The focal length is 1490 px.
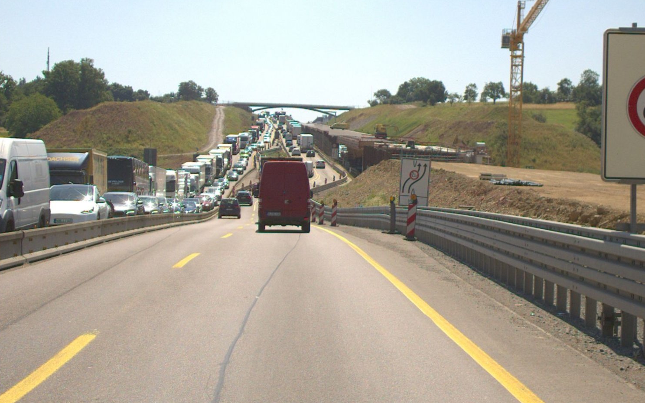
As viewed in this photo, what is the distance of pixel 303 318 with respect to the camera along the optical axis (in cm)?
1683

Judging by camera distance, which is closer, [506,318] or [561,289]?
[506,318]

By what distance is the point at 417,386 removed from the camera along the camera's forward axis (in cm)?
1141

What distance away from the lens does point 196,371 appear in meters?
12.0

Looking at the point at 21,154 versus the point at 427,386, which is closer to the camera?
the point at 427,386

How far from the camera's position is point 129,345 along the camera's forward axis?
13.7m

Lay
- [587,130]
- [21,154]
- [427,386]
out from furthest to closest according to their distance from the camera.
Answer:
1. [21,154]
2. [587,130]
3. [427,386]

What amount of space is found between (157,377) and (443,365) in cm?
262

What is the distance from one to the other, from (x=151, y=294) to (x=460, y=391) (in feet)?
31.0

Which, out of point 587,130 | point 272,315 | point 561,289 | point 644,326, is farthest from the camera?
point 561,289

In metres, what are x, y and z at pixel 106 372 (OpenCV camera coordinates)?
(-1.74, 1.37, 11.98)

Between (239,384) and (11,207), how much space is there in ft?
61.8

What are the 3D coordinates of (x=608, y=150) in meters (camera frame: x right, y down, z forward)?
(3.02, -0.53, 15.73)

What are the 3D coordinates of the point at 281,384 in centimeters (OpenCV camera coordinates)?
(-31, 138, 1127)

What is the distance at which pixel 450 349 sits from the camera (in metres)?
14.2

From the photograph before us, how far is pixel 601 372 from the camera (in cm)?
1264

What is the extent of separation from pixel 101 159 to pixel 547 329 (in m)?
55.2

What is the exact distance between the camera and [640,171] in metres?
15.8

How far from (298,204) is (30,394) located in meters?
43.5

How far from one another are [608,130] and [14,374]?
7150 millimetres

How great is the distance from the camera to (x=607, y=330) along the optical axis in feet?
54.8

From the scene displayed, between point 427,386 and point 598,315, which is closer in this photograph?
point 427,386

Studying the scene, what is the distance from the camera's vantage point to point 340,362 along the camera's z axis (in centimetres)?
1266
